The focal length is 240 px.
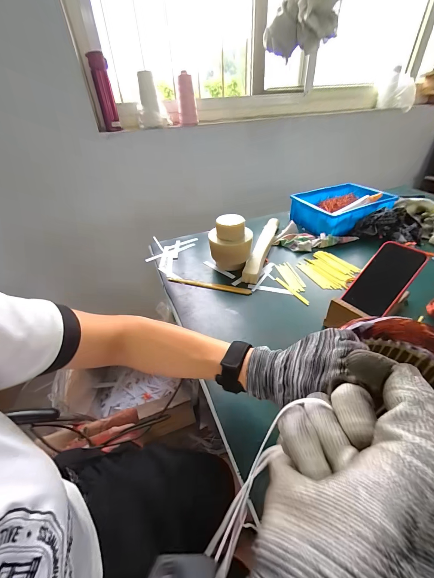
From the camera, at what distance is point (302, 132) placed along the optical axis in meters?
1.301

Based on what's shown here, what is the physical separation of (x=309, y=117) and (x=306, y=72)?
0.596 feet

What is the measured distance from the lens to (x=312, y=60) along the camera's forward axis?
1051 mm

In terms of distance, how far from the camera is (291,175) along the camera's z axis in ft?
5.322

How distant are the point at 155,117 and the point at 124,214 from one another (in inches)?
41.99

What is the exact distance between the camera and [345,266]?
2.064 ft

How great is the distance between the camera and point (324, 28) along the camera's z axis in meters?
0.790

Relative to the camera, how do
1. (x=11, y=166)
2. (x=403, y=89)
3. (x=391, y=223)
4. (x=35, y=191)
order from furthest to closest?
(x=35, y=191)
(x=11, y=166)
(x=403, y=89)
(x=391, y=223)

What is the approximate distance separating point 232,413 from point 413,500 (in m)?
0.314

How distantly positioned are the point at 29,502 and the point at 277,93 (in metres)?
1.455

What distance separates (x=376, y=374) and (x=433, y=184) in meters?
1.911

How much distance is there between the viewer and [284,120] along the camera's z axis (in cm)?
120.3

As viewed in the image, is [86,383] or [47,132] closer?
[86,383]

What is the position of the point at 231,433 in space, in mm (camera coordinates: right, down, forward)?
(22, 212, 355)

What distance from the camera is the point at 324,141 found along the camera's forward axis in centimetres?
139.9

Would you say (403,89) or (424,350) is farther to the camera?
(403,89)

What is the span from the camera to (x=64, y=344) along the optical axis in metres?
0.265

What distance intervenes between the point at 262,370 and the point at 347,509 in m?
0.185

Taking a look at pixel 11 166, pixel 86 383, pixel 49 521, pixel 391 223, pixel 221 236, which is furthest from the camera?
pixel 11 166

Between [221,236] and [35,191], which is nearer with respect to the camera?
[221,236]

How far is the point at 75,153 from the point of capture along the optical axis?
1.466 meters

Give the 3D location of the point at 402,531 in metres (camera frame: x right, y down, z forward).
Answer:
(0.060, 0.078, 0.078)

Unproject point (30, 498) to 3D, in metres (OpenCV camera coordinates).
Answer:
(-0.138, 0.156, 0.180)
